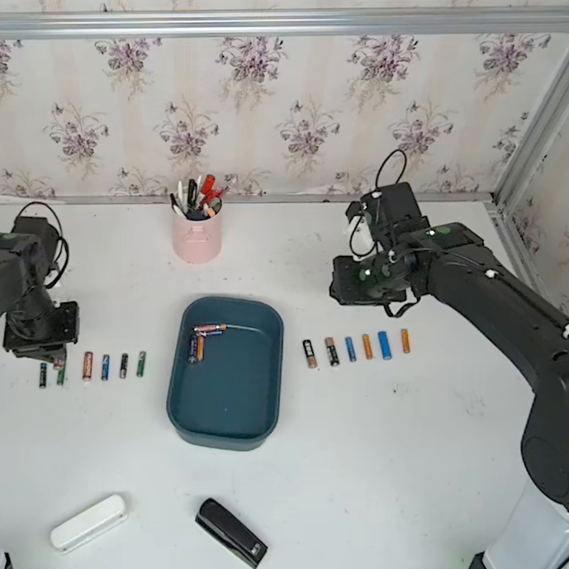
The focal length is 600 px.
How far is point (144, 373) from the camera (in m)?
0.98
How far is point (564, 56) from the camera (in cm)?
103.0
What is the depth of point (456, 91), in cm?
109.2
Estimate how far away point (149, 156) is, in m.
1.20
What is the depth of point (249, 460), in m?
0.89
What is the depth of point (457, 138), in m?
1.17
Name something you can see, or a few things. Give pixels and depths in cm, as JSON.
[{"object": "white oblong case", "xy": [69, 533], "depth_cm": 78.9}, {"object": "black stapler", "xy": [239, 542], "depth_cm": 78.6}, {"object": "pink pen holder cup", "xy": [196, 244], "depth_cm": 109.3}]
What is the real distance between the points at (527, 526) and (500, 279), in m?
0.24
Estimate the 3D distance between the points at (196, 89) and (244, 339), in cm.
45.3
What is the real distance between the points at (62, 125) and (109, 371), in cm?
47.2
